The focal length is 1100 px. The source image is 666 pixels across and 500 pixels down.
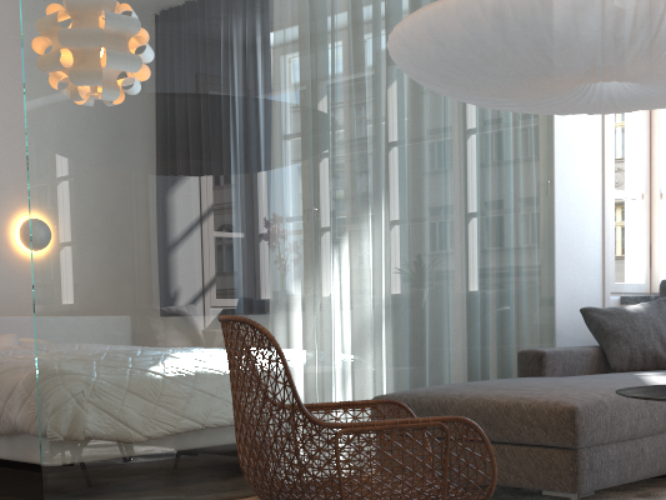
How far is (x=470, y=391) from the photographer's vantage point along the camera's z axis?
4.08 meters

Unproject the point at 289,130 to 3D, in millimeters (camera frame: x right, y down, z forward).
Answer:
(-163, -449, 4365)

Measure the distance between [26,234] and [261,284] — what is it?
3.35 meters

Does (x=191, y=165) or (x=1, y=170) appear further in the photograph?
(x=1, y=170)

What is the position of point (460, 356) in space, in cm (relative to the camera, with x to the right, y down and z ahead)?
(58, 48, 501)

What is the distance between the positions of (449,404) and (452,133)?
4.92 ft

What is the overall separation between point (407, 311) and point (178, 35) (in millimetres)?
1509

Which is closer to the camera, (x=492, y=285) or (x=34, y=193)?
(x=34, y=193)

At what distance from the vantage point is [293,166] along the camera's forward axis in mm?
4365

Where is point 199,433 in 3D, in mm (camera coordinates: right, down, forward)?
(-481, 655, 3965)

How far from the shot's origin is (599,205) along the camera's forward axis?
5.88 m

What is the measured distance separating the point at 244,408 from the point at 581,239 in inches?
129

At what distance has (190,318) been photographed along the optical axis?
3977 millimetres

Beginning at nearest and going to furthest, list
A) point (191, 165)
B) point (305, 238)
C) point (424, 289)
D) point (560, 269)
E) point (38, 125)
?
point (38, 125)
point (191, 165)
point (305, 238)
point (424, 289)
point (560, 269)

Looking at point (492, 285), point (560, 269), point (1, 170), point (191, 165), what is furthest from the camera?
point (1, 170)

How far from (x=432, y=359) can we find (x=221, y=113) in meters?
1.48

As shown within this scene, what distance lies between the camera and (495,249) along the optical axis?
206 inches

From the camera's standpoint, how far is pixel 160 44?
13.0 feet

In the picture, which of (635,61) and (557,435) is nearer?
(635,61)

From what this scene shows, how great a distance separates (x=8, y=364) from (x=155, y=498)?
113cm

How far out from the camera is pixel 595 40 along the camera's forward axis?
327 cm

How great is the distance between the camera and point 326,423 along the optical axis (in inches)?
107

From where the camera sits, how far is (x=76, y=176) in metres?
3.71
